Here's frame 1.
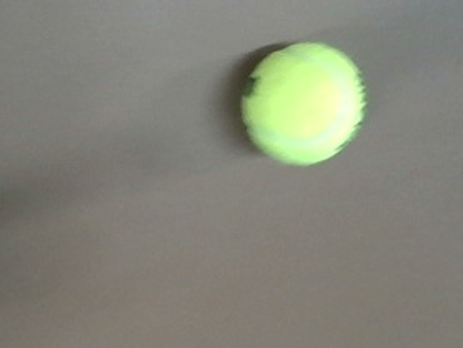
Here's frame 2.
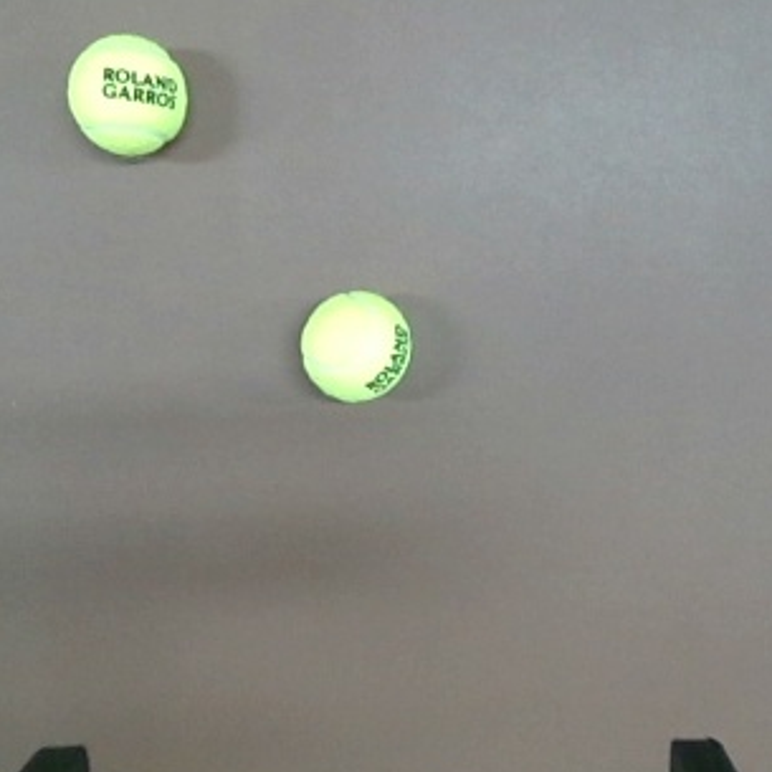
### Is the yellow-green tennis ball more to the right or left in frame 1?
Right.

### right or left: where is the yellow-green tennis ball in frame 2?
Left.

